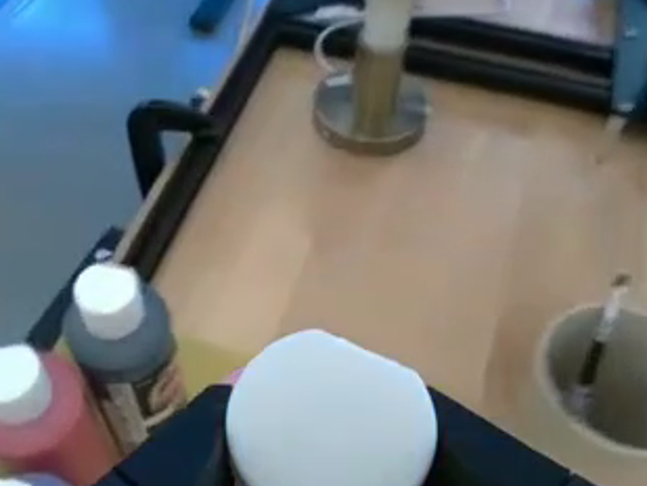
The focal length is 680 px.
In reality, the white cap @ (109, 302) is 29 mm wide.
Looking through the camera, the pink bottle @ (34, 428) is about 280 mm away.
